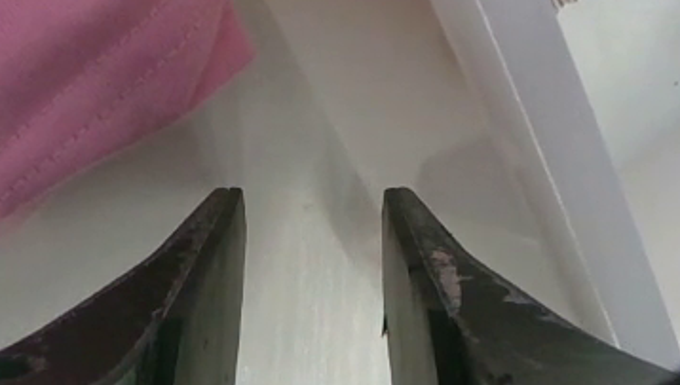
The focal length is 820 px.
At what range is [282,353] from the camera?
17.3 cm

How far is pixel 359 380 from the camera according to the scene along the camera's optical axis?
185 mm

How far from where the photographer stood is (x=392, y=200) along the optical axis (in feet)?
0.448

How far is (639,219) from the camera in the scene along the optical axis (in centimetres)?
19.7

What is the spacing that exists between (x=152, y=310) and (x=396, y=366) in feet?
0.155

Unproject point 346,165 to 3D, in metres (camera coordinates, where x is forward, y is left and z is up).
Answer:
(0.169, -0.001, 0.006)

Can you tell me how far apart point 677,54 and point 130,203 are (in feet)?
0.469

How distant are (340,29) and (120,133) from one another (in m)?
0.041

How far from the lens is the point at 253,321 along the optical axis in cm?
16.8

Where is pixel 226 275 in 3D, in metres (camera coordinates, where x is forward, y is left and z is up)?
(0.119, 0.016, -0.012)

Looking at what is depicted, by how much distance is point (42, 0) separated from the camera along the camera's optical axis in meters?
0.127

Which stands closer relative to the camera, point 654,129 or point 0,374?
point 0,374

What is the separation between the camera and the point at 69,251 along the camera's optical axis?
14.6 cm

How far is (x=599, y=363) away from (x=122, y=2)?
94 mm

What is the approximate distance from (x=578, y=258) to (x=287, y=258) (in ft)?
0.245

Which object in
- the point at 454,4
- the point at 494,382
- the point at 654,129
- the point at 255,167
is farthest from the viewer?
the point at 654,129

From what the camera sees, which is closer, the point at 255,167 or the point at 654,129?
the point at 255,167

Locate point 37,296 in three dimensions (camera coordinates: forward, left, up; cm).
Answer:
(14.5, 5.3, -1.8)

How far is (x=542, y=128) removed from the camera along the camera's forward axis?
0.314 ft

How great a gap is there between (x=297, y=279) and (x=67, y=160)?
56mm

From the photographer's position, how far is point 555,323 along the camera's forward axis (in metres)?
0.088

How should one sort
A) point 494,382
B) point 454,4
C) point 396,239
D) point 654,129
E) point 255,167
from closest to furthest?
point 494,382 < point 454,4 < point 396,239 < point 255,167 < point 654,129
